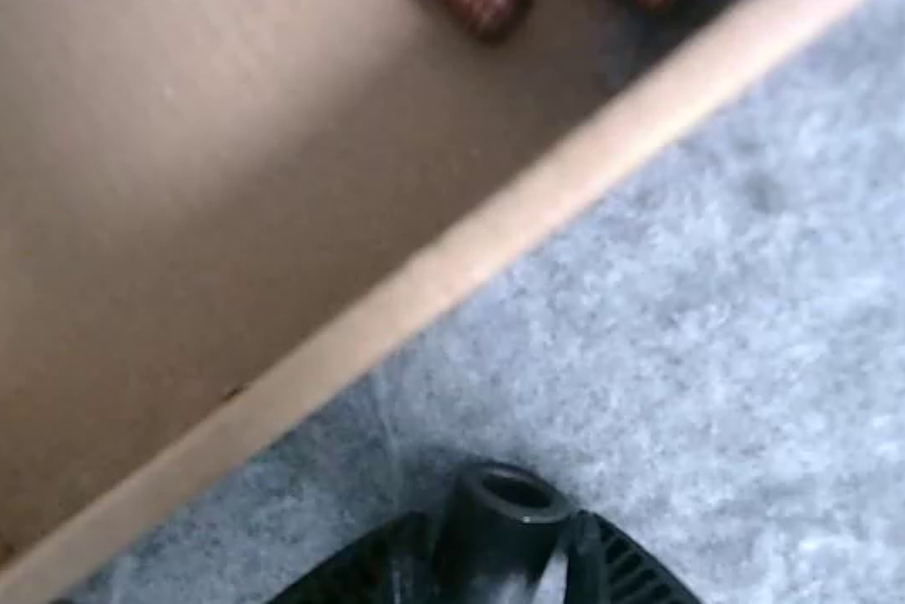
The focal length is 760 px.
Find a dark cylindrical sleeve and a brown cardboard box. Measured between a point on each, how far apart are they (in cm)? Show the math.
Dark cylindrical sleeve: pixel (486, 582), depth: about 10.9 cm
Brown cardboard box: pixel (177, 243), depth: about 11.7 cm
Difference across the image: about 6.9 cm
Depth difference = 11.7 - 10.9 = 0.8 cm
Distance = sqrt(difference across the image^2 + depth difference^2) = sqrt(6.9^2 + 0.8^2) = 6.9 cm
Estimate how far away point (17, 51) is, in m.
0.111
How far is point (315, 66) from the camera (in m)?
0.108
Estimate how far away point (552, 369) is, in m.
0.118
